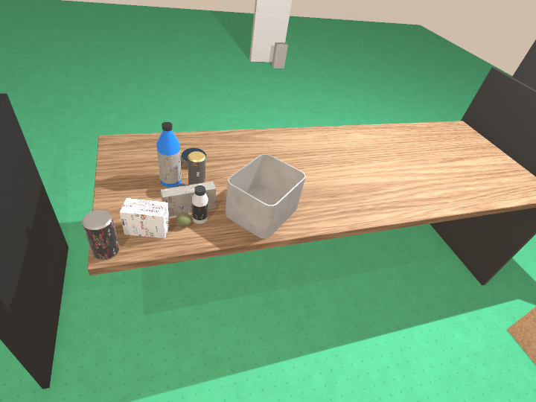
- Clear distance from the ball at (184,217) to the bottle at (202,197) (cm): 0.9
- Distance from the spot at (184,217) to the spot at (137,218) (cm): 12.6
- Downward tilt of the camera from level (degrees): 42
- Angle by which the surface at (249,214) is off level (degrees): 90
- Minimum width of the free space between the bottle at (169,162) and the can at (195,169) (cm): 3.4
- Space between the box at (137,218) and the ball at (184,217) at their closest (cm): 1.9
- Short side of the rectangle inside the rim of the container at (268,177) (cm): 15.8
